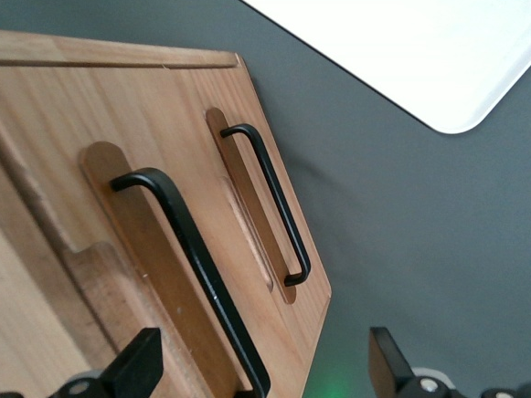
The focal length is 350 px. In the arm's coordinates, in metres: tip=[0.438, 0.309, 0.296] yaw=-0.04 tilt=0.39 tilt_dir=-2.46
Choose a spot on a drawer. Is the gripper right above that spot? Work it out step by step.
Drawer: pixel (63, 94)
Spot straight below the gripper: (352, 164)
Gap right in the picture ≈ -0.118 m
Gap up in the picture ≈ 0.098 m
Picture right, in the arm's axes = (cos(yaw), sin(yaw)) = (cos(-0.04), sin(-0.04)) = (0.999, -0.040)
Picture up, in the arm's axes = (-sin(yaw), cos(yaw)) = (0.040, 0.999)
Move = gap right × picture right + gap up × picture up = -0.118 × (0.999, -0.040) + 0.098 × (0.040, 0.999) = (-0.114, 0.103) m
New position = tip + move = (0.438, 0.309) + (-0.114, 0.103) = (0.324, 0.412) m
Length of the move = √((-0.114)² + 0.103²) = 0.154 m
Lined up (within 0.02 m)? 0.154 ≥ 0.02, so no
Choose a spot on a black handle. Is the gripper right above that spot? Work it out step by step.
Black handle: pixel (154, 180)
Spot straight below the gripper: (352, 164)
Gap right in the picture ≈ -0.069 m
Gap up in the picture ≈ 0.056 m (measured parallel to the ground, though from here the point appears below the landing spot)
Picture right, in the arm's axes = (cos(yaw), sin(yaw)) = (cos(-0.04), sin(-0.04)) = (0.999, -0.040)
Picture up, in the arm's axes = (-sin(yaw), cos(yaw)) = (0.040, 0.999)
Move = gap right × picture right + gap up × picture up = -0.069 × (0.999, -0.040) + 0.056 × (0.040, 0.999) = (-0.067, 0.059) m
New position = tip + move = (0.438, 0.309) + (-0.067, 0.059) = (0.371, 0.368) m
Length of the move = √((-0.067)² + 0.059²) = 0.089 m
Lined up (within 0.02 m)? 0.089 ≥ 0.02, so no
